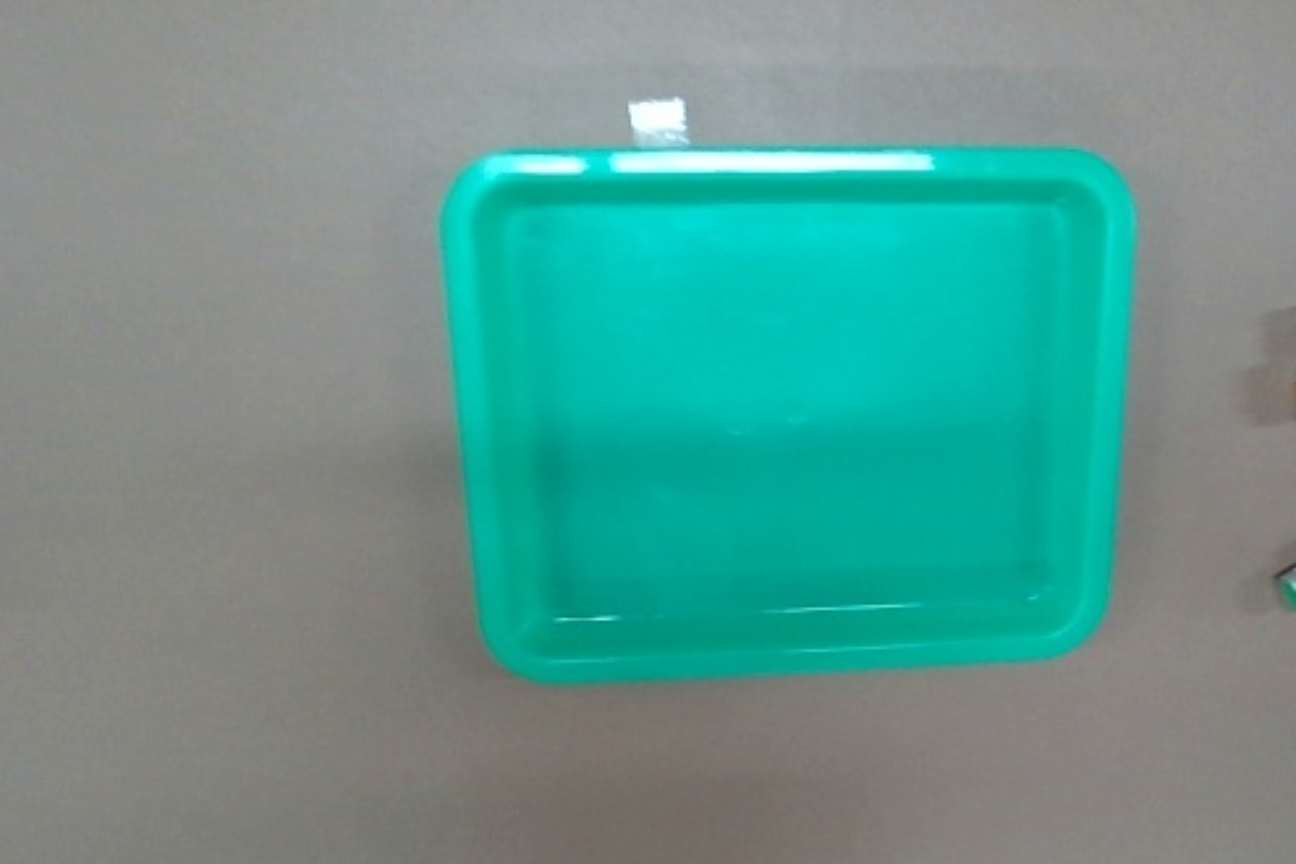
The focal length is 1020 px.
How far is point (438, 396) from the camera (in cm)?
50.5
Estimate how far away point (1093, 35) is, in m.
0.492
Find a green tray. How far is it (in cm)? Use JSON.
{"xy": [792, 396], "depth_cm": 52.3}
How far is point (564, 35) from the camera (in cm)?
46.6
